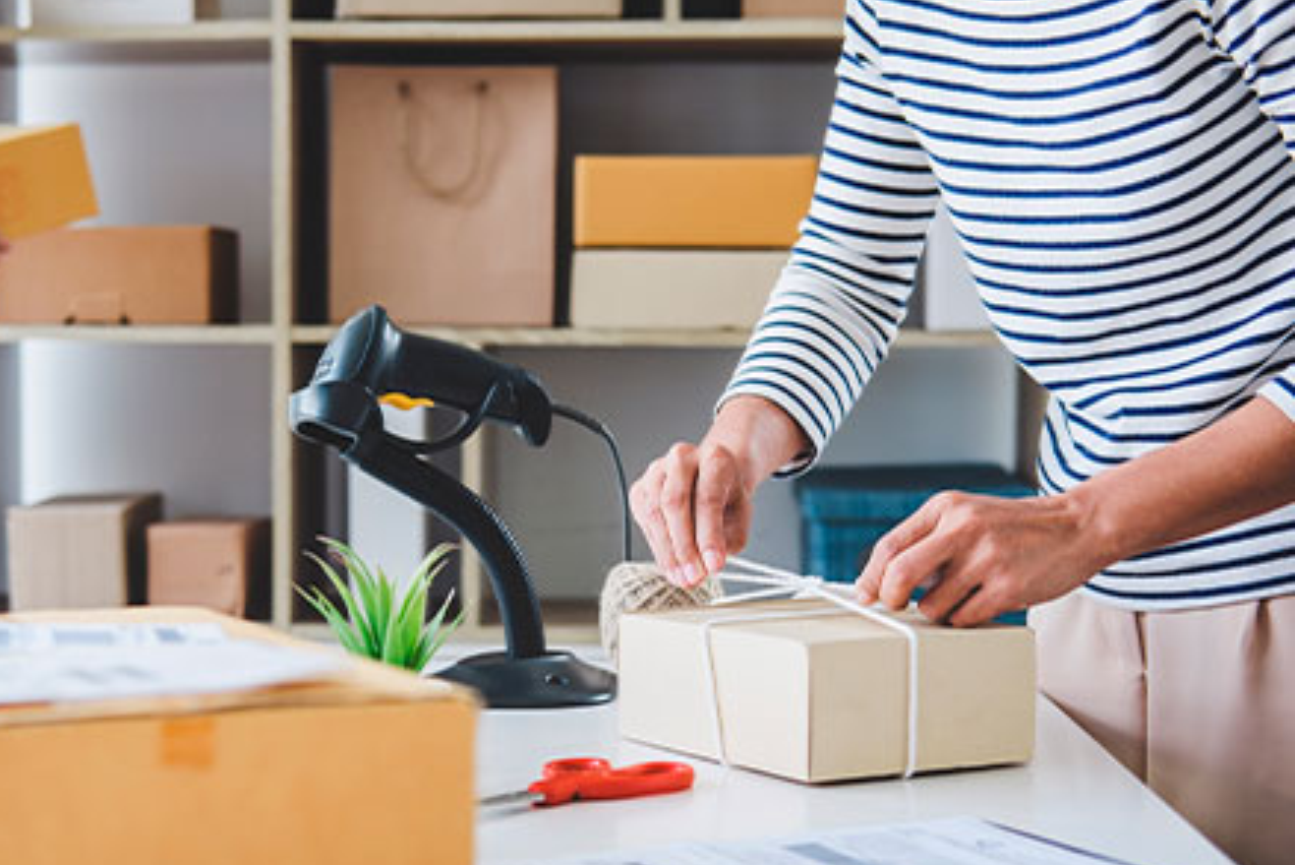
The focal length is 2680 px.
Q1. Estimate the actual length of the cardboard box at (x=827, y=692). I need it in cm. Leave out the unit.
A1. 22

